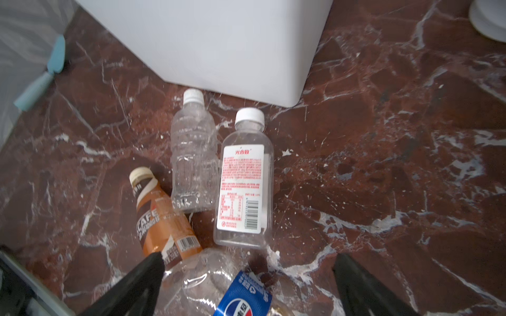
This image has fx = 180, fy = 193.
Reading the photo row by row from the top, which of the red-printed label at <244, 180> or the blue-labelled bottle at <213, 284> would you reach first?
The red-printed label
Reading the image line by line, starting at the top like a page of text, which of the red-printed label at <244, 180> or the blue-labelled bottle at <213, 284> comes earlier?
The red-printed label
